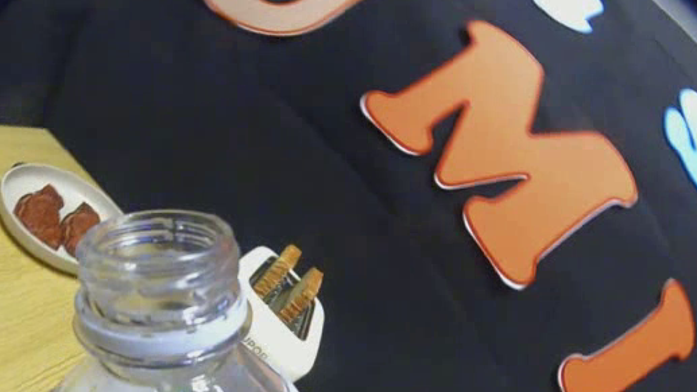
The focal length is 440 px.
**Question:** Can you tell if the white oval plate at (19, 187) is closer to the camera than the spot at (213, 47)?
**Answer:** Yes

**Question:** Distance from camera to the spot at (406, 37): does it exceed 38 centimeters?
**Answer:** Yes

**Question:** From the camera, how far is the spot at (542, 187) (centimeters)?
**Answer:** 62.5

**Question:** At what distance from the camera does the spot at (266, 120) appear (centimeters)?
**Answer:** 67.4

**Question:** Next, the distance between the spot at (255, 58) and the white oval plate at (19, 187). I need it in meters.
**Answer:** 0.425

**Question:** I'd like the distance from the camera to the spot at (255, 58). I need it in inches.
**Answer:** 27.0

